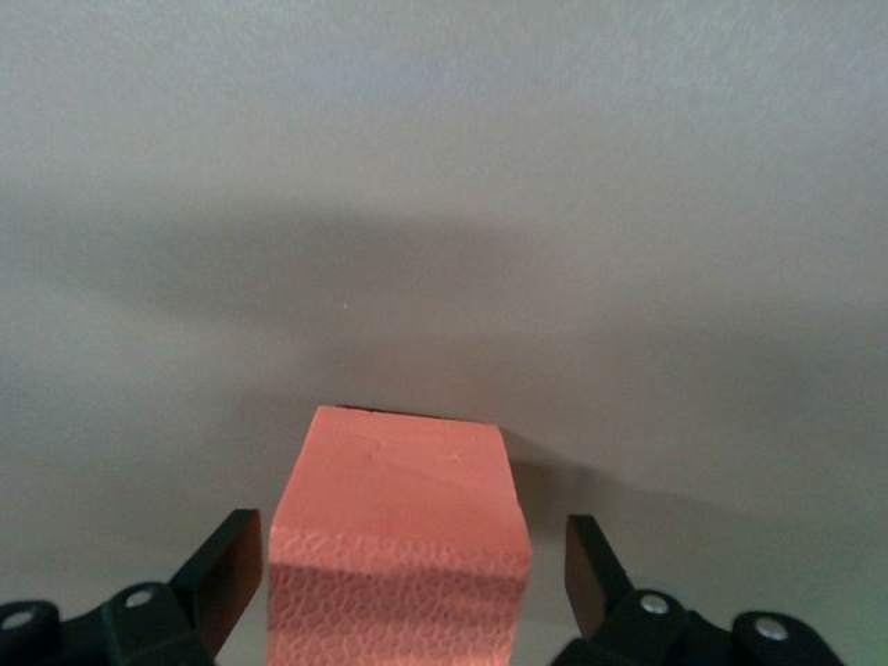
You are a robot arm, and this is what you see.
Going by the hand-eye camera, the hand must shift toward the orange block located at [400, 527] up.
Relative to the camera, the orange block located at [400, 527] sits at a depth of 12.4 cm.
